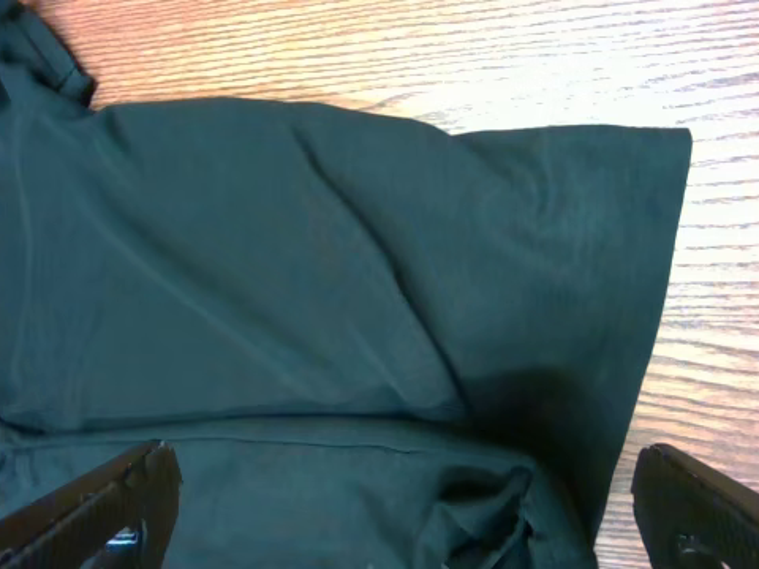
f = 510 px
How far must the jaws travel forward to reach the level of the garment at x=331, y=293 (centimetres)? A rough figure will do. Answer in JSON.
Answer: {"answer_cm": 19}
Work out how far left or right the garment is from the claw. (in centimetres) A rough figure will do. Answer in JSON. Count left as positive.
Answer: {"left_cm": 4}
